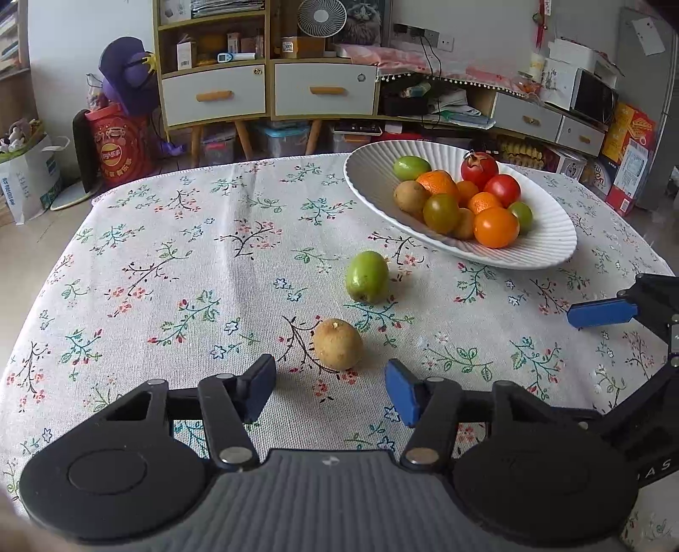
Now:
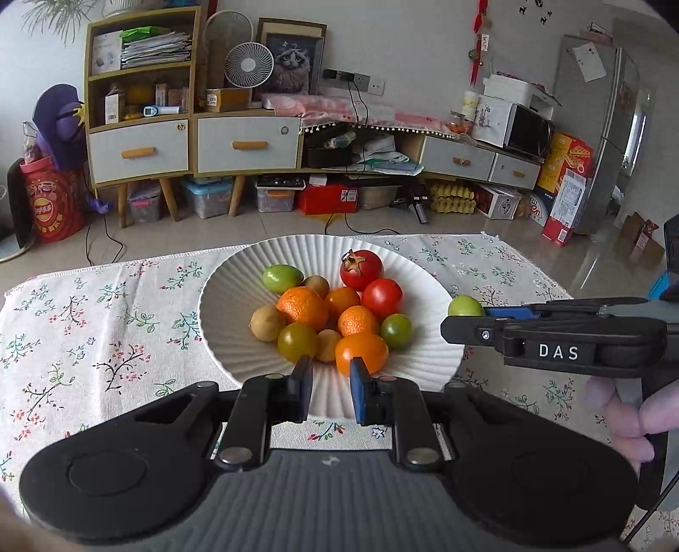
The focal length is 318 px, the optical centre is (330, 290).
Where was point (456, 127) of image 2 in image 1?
[524, 87]
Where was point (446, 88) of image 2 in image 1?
[513, 48]
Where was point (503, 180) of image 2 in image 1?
[569, 143]
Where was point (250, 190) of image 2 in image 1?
[326, 135]
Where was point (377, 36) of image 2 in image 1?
out of view
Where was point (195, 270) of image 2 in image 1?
[313, 169]
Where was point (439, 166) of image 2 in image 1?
[510, 123]
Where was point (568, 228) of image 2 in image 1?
[630, 198]
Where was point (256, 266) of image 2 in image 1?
[385, 159]
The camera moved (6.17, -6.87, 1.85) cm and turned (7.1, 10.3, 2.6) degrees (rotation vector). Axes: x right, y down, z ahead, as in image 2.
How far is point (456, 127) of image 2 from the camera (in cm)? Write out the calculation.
Same point in image 1: (524, 87)
Lens distortion: too large to triangulate
Estimated depth: about 133.7 cm
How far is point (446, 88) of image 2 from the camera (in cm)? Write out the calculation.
Same point in image 1: (513, 48)
Lens distortion: too large to triangulate
Estimated depth: about 130.2 cm
